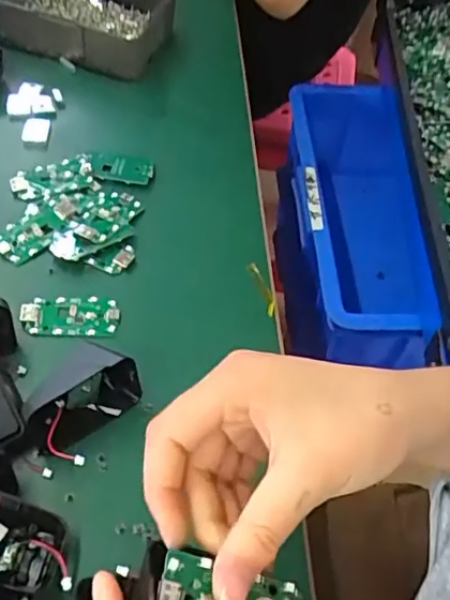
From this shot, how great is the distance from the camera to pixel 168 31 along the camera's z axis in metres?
0.61

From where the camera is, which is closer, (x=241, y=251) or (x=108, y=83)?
(x=241, y=251)

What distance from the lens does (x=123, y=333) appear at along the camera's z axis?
41.8cm

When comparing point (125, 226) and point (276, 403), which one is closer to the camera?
point (276, 403)

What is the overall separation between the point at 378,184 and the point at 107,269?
59.8 centimetres

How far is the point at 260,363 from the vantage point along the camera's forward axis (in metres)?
0.25

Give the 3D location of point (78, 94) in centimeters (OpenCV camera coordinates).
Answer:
(-13.4, -18.8, 55.9)

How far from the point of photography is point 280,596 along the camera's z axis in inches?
9.43

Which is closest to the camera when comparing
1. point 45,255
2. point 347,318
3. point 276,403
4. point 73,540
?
point 276,403

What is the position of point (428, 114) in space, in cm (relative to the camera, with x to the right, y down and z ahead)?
(23.0, -21.1, 69.3)

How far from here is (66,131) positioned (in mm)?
536

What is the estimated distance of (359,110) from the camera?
32.97 inches

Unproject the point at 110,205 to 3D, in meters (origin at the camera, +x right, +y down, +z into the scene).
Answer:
(-0.090, -0.075, 0.482)

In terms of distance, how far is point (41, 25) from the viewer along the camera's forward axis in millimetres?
584

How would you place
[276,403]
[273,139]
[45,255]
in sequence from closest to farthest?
[276,403] → [45,255] → [273,139]

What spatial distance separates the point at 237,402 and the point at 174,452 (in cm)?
3.2

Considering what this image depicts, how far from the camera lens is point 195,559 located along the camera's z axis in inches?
9.13

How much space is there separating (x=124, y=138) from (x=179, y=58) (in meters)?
0.13

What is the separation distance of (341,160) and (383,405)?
2.329 feet

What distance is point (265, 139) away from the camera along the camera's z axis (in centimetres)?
100.6

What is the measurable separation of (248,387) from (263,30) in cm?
67.8

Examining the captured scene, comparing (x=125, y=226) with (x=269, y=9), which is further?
(x=269, y=9)

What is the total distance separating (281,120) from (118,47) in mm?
460
